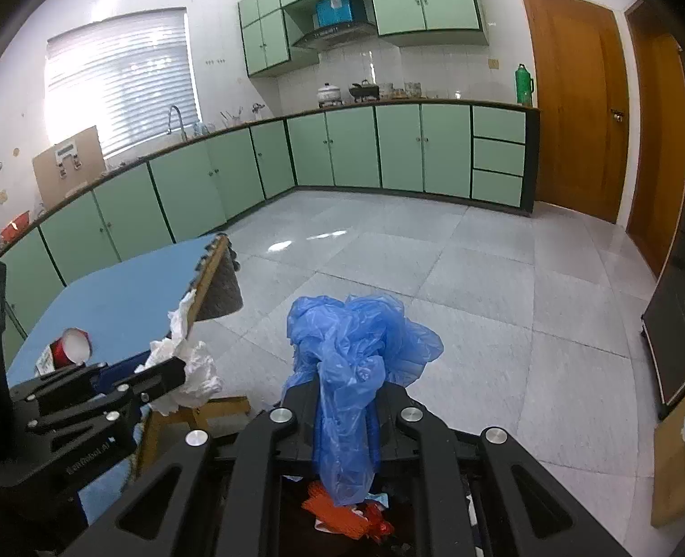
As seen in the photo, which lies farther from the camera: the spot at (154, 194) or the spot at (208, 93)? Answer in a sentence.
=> That's the spot at (208, 93).
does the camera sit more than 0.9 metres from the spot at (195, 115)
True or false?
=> True.
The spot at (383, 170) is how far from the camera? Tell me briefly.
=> Around 1.99 metres.
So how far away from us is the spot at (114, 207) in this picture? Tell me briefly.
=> Around 1.23 metres.
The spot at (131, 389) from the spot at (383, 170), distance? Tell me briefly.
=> About 2.13 metres apart.
